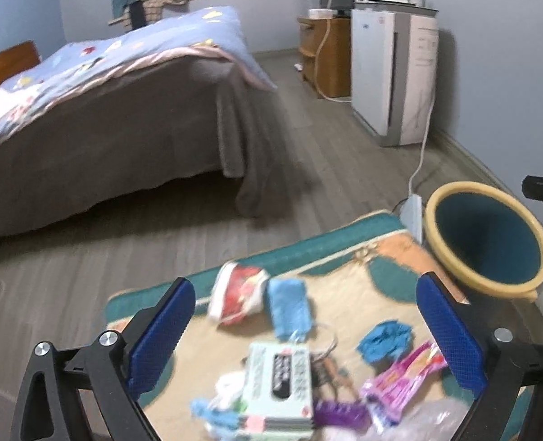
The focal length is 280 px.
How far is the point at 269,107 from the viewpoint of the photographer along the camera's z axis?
1.51 metres

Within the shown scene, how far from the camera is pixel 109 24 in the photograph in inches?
86.61

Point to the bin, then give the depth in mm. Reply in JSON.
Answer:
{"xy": [487, 239], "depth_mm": 461}

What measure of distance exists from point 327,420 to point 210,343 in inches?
7.15

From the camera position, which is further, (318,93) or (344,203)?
(318,93)

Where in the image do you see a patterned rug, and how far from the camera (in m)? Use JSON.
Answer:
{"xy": [400, 246], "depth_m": 0.399}

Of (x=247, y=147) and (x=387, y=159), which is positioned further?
(x=387, y=159)

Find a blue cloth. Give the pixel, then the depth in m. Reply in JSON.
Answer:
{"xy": [289, 308], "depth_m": 0.341}

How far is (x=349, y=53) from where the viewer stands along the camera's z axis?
1.34m

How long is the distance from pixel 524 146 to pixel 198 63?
0.98 metres

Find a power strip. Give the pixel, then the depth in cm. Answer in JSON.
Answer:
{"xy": [413, 212], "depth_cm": 68.0}

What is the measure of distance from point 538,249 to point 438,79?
0.90 meters

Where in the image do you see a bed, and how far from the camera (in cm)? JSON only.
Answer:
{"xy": [118, 115], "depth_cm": 66.9}

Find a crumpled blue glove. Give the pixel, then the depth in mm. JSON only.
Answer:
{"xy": [383, 339], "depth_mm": 279}

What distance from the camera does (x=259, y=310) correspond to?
0.34 meters

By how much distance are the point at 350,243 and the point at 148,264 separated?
1.992 ft

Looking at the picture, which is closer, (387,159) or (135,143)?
(135,143)

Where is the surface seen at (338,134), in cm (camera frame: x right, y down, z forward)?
(29.9, -39.2, 118.9)

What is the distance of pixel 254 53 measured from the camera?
109.20 inches

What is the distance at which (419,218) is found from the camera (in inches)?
26.16

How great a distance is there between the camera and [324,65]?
4.611ft

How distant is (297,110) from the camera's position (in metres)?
1.44

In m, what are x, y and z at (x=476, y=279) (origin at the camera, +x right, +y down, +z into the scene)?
(0.272, 0.086, 0.293)
